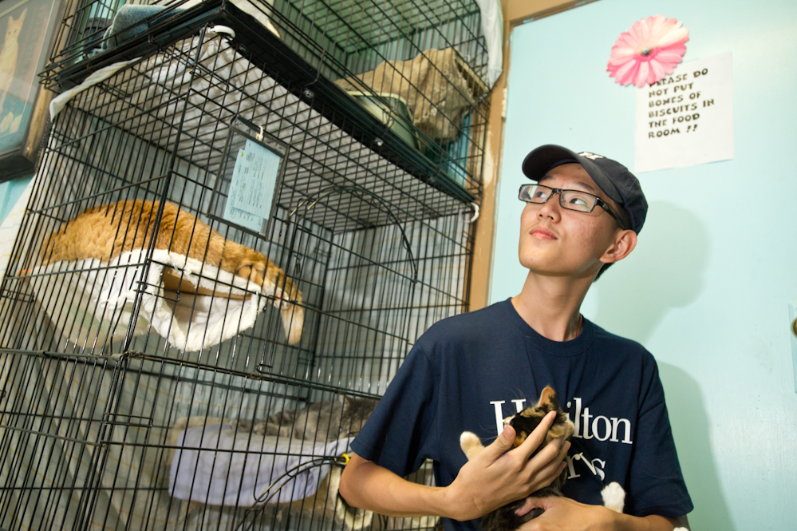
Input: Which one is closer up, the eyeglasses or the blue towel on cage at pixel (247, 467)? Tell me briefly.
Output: I'd say the eyeglasses.
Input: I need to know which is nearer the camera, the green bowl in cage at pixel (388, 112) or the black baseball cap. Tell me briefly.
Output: Looks like the black baseball cap.
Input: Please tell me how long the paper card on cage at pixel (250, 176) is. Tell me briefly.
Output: It's 195 millimeters long.
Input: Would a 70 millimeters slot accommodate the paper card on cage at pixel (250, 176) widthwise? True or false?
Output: false
